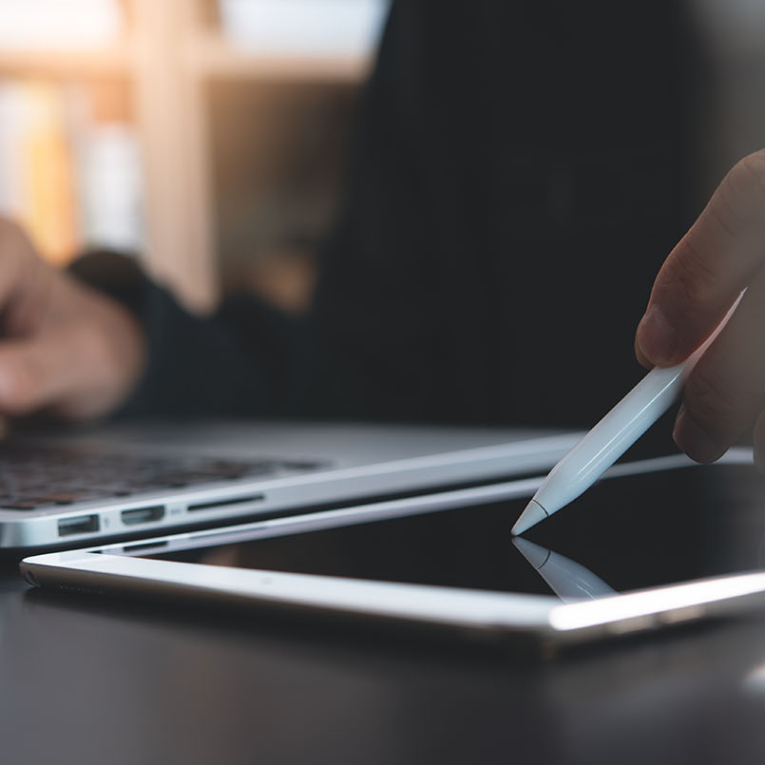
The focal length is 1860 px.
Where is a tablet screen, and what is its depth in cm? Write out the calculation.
Location: (554, 549)
Edge pixels: (171, 555), (762, 523)
Span in pixels = sqrt((762 - 171)**2 + (555 - 523)**2) = 592 px
True span ~ 17.5 cm
Distance from the camera = focal length * true span / span in pixels = 1860 * 17.5 / 592 = 55.0 cm
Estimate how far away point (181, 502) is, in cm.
63.3
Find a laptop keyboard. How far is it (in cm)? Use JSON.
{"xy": [107, 475], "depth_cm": 70.6}
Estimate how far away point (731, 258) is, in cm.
52.3
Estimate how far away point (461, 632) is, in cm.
45.6
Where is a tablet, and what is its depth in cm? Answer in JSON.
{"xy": [479, 563], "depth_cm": 51.6}
